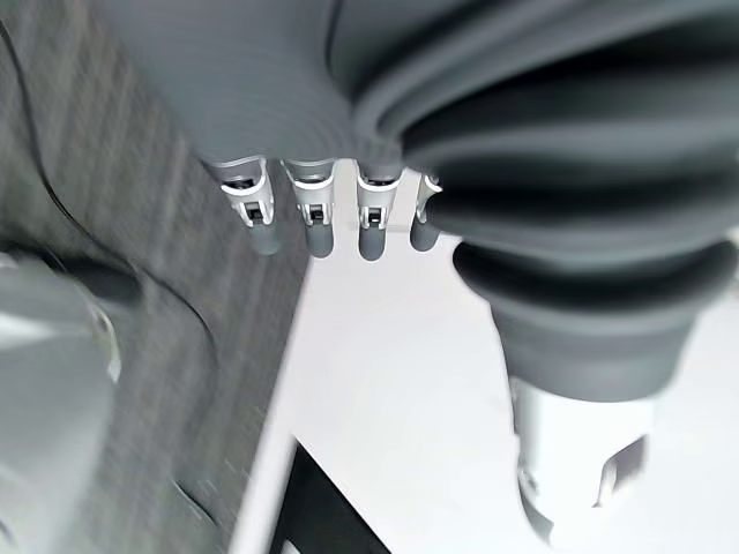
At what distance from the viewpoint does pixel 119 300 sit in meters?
0.545

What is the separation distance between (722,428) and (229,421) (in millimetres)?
704

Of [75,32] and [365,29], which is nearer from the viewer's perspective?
[365,29]

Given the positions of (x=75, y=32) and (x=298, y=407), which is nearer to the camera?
(x=75, y=32)

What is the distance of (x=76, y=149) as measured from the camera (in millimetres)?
477

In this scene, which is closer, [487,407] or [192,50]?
[192,50]

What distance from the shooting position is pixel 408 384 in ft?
1.694

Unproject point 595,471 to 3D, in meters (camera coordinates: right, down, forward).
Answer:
(0.047, 0.038, 0.079)

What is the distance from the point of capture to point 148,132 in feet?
1.686

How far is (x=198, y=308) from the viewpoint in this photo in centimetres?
61.2

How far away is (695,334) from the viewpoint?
0.893ft

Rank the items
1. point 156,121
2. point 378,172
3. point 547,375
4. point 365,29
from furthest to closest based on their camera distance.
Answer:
1. point 156,121
2. point 378,172
3. point 547,375
4. point 365,29

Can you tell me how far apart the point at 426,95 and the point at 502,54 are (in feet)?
0.044

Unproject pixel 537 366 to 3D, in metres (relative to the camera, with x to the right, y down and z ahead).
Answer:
(0.032, 0.013, 0.072)

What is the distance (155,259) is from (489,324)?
0.502m

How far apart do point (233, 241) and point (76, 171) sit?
0.719ft

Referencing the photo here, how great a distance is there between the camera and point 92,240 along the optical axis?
0.509 metres

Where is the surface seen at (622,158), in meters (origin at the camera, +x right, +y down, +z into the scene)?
(0.033, -0.019, 0.049)

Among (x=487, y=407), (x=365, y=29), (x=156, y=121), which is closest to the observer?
(x=365, y=29)

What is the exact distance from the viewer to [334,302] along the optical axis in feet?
2.327

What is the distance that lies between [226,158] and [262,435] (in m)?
0.750

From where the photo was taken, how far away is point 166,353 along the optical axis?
1.977ft

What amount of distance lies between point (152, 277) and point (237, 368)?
8.53 inches
